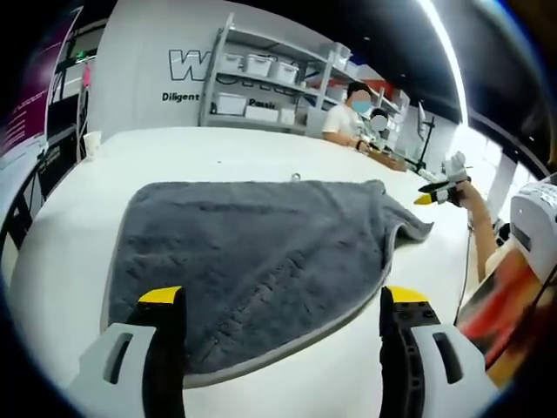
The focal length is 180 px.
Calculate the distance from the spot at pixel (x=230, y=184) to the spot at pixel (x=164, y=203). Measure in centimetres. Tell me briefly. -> 14.1 cm or so.
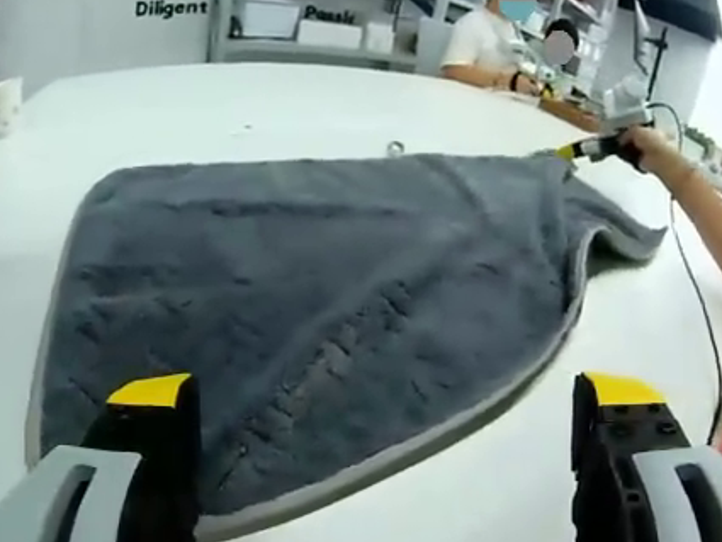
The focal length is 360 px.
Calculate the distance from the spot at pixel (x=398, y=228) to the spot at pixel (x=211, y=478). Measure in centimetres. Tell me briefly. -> 24.0 cm or so.
